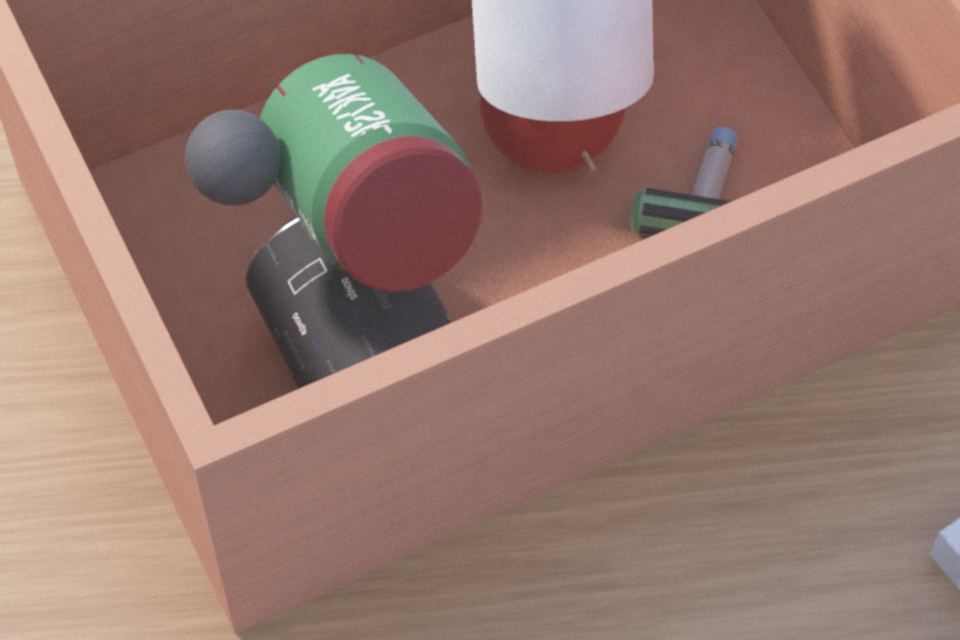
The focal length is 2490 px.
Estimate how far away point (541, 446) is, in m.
1.068
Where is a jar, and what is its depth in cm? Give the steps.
Position in the image: (372, 173)
Opposite edges: (305, 226), (433, 119)
Apparent span = √((433 − 305)² + (226 − 119)²) = 167 px
Real span ≈ 6.8 cm
Depth = focal length × real span ÷ apparent span = 2490 × 6.8 ÷ 167 = 101.4 cm
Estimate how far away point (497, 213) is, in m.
1.180
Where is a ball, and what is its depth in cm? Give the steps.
Position in the image: (233, 157)
Opposite edges: (185, 158), (280, 158)
Apparent span = 280 − 185 = 95 px
Real span ≈ 3.9 cm
Depth = focal length × real span ÷ apparent span = 2490 × 3.9 ÷ 95 = 102.2 cm
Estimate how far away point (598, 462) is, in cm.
111.3
